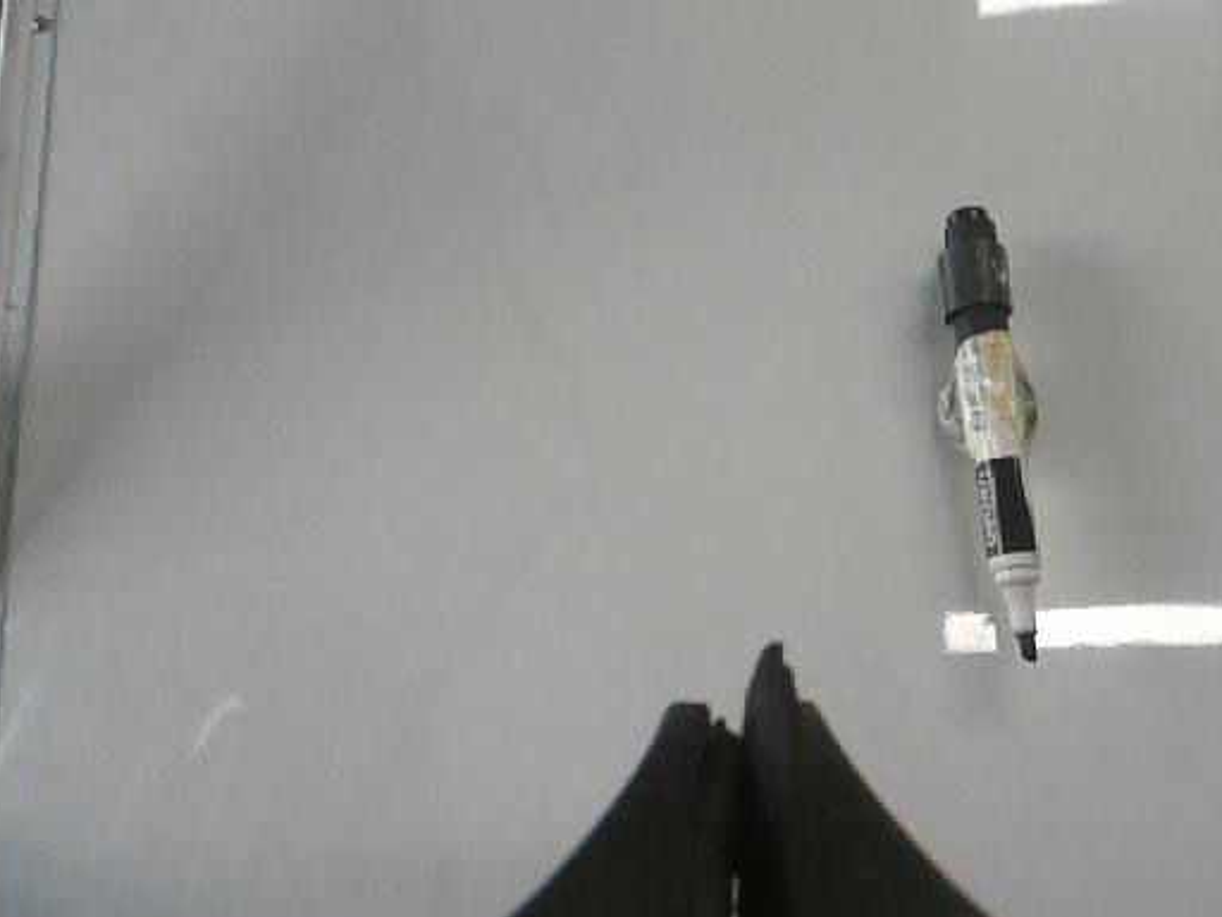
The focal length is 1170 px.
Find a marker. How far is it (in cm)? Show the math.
Pixel: (991, 395)
Endpoints: (955, 211), (1035, 617)
Size in the image = √((1035 − 955)² + (617 − 211)²) = 414 px
Actual size ≈ 12.3 cm
Depth = focal length × actual size ÷ size in the image = 1170 × 12.3 ÷ 414 = 34.8 cm
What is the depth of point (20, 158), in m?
0.418
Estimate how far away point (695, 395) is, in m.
0.375
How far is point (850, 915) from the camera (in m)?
0.078
